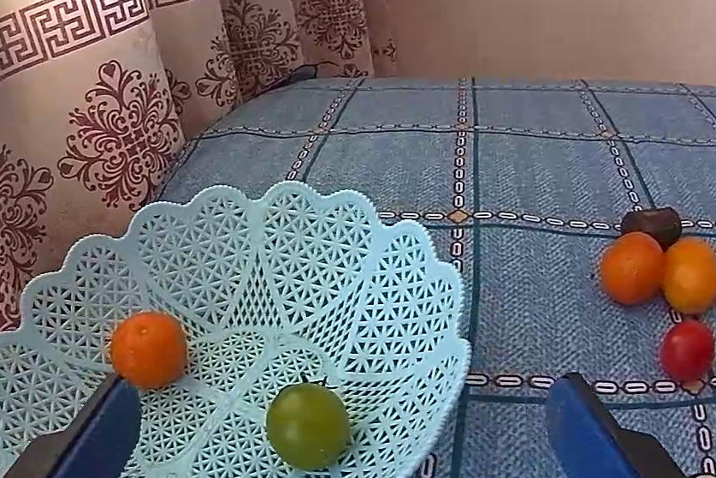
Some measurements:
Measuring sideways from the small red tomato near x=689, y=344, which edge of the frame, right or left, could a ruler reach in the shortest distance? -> right
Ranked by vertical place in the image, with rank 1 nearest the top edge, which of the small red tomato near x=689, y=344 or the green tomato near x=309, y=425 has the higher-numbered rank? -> the green tomato
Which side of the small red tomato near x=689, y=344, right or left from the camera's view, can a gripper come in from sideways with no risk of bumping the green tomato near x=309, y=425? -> right
